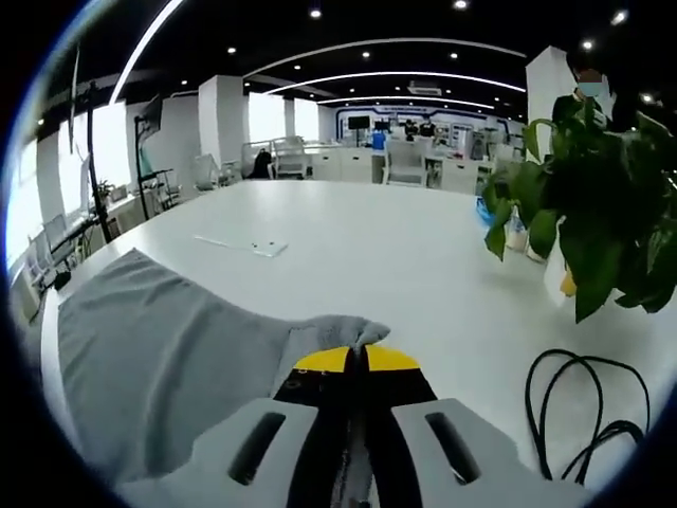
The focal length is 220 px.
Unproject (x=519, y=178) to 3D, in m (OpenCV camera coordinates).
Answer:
(0.240, -0.097, 0.237)

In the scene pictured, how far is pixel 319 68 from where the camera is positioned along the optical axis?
3.905 meters

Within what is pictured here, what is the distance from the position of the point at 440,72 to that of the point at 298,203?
507.8 cm

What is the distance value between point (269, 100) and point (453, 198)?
6.208m

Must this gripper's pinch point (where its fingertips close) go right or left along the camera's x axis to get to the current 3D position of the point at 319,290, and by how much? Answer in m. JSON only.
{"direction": "left", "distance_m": 0.051}

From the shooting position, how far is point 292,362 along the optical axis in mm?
186

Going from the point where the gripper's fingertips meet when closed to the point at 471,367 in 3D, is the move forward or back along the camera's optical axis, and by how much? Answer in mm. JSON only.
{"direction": "forward", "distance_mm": 46}

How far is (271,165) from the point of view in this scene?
8.155 feet

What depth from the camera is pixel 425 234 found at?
1.457 ft

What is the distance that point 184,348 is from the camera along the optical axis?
0.612 ft

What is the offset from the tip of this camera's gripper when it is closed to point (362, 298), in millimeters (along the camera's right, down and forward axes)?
(5, 10, 150)

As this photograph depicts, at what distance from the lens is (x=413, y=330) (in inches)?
8.96

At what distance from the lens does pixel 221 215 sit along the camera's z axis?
1.958 feet

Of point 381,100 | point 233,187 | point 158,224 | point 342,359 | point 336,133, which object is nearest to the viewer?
point 342,359

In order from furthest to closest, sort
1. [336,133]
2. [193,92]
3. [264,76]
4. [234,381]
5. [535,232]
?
1. [336,133]
2. [264,76]
3. [193,92]
4. [535,232]
5. [234,381]

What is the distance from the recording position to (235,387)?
0.159 meters

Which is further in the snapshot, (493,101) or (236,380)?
(493,101)

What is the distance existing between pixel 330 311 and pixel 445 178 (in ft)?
8.017

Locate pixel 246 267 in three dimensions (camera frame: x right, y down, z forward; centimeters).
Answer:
(-17.1, 3.3, 34.5)

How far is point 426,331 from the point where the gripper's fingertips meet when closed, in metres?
0.127

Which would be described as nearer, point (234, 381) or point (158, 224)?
point (234, 381)

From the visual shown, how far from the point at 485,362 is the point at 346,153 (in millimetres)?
2679

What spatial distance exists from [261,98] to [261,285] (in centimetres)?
628.3

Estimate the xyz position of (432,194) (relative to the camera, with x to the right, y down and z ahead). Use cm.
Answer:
(28.8, -18.6, 73.2)

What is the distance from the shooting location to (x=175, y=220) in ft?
1.948

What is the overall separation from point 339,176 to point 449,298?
259.7 centimetres

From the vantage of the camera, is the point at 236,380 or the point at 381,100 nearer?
the point at 236,380
